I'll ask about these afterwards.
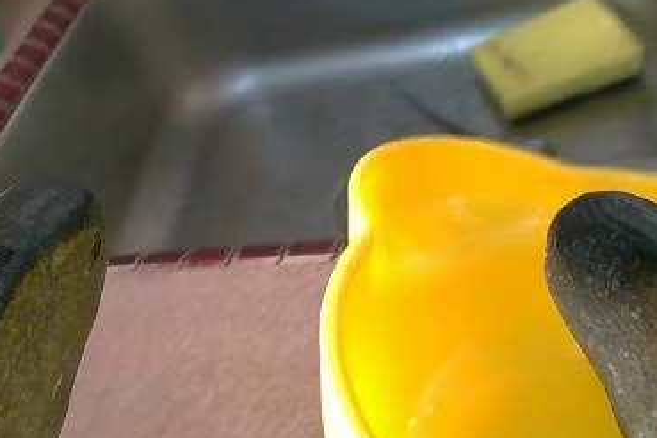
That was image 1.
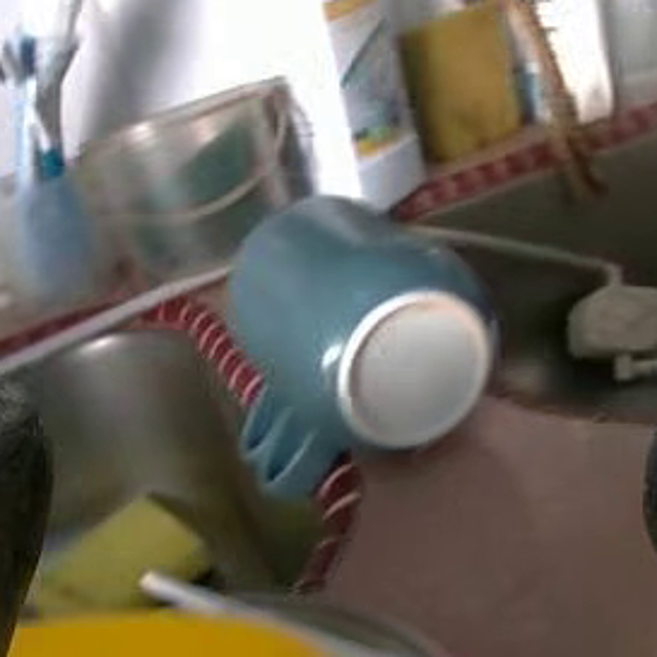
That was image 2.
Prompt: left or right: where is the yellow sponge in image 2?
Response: left

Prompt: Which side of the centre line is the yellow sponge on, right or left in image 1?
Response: right

